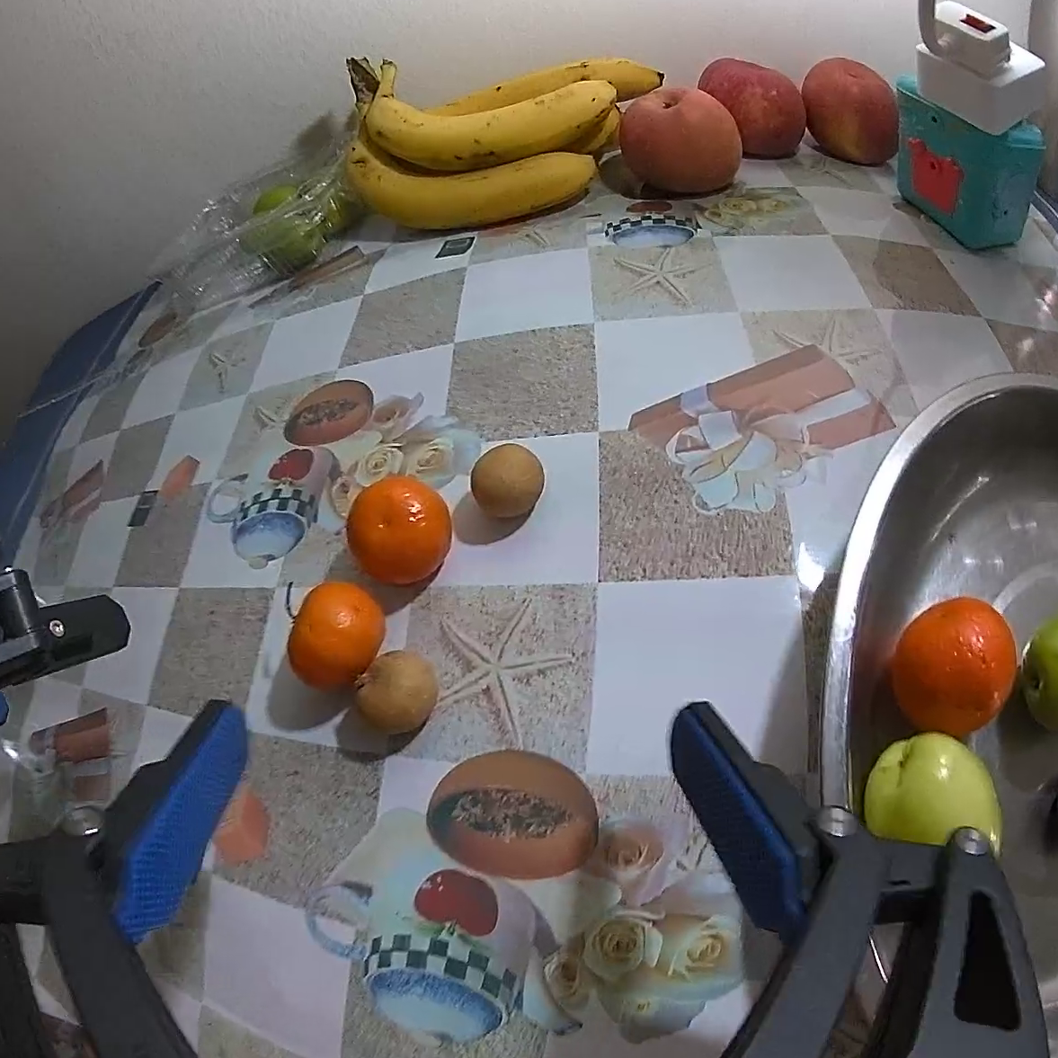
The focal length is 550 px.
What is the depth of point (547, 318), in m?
0.234
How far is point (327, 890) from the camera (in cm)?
15.7
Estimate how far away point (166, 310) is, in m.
0.440
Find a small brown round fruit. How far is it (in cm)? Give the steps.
Pixel: (509, 477)
Edge pixels: (507, 443), (507, 518)
Size in pixels = 518 - 443 = 75 px
Real size ~ 2.5 cm
Distance = focal length * real size / size in pixels = 550 * 2.5 / 75 = 18.3 cm
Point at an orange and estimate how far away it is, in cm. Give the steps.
Pixel: (399, 522)
Edge pixels: (374, 578), (422, 483)
Size in pixels = sqrt((422 - 374)**2 + (578 - 483)**2) = 106 px
Real size ~ 3.6 cm
Distance = focal length * real size / size in pixels = 550 * 3.6 / 106 = 18.7 cm
